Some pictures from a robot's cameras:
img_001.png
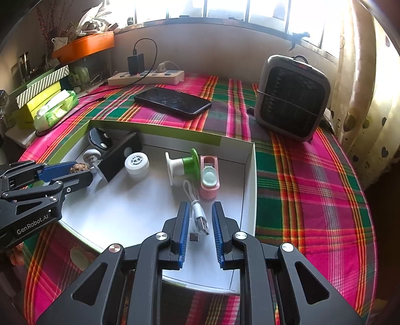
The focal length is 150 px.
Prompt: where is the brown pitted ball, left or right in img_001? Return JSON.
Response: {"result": "left"}

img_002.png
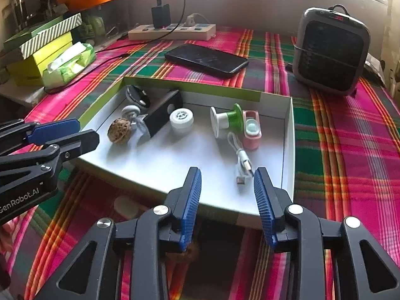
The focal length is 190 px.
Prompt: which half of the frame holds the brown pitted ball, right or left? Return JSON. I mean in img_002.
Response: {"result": "left"}

